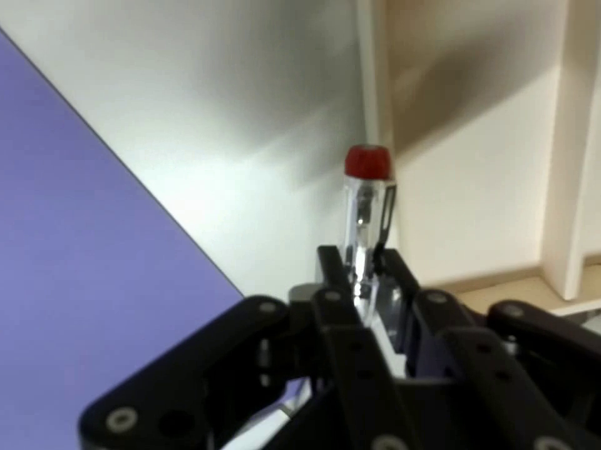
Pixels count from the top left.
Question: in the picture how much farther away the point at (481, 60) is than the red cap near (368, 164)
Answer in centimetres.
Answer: 4.1 cm

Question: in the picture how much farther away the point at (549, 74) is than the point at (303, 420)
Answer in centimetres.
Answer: 12.2 cm

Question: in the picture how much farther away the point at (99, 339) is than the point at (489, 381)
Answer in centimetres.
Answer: 15.9 cm

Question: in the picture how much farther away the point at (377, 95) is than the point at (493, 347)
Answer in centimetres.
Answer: 8.5 cm

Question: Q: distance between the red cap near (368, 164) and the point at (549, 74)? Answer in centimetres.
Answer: 10.7 cm

